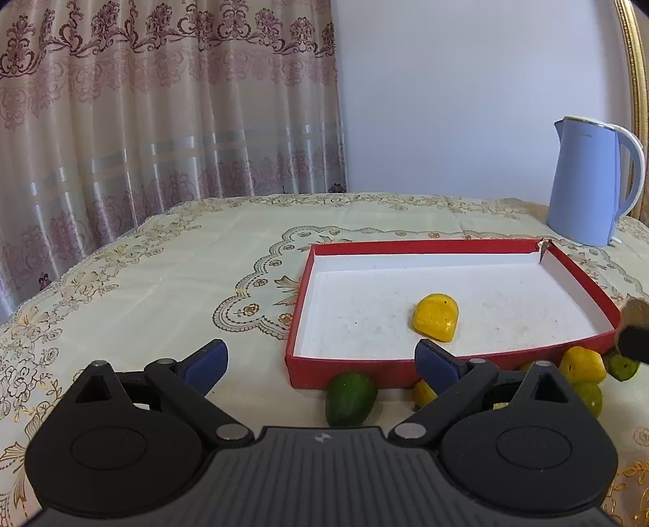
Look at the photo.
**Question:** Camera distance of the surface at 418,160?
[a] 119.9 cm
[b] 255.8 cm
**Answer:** a

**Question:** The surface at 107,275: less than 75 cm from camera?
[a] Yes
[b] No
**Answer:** a

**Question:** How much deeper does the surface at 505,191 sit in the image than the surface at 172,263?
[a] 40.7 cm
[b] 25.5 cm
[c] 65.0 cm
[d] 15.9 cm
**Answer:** c

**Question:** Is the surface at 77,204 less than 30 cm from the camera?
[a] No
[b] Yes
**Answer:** a

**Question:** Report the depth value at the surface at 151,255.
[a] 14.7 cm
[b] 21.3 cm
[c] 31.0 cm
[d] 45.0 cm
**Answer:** d

